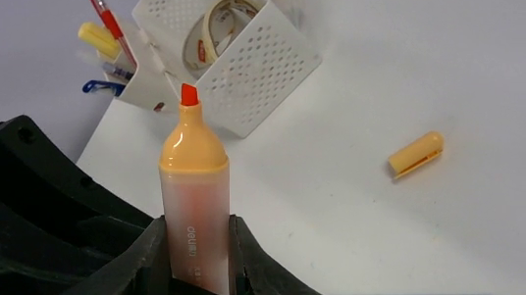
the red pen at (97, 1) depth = 390 mm
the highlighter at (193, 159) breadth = 23 mm
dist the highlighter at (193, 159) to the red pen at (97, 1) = 336 mm
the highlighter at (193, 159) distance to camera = 123 mm
